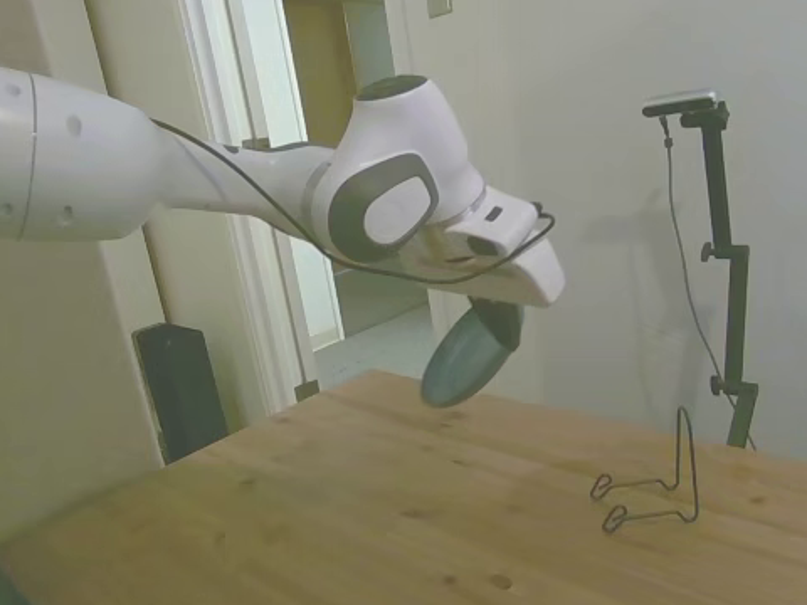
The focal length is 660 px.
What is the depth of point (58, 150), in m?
0.403
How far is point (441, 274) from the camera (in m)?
0.743
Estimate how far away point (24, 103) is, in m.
0.396
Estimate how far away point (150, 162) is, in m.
0.458
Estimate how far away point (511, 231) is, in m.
0.627
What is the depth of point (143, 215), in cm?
47.5
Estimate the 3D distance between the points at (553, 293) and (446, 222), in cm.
13.0
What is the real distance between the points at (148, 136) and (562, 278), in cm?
39.5
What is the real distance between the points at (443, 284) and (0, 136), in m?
0.451
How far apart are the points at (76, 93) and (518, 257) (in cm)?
37.9
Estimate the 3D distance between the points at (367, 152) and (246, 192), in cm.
13.2
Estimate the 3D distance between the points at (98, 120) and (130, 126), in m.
0.022
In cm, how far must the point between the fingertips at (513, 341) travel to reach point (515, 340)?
1.6
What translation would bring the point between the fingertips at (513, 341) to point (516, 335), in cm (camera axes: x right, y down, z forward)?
0.3, -0.9, -1.5
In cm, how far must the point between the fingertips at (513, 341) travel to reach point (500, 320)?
5.3
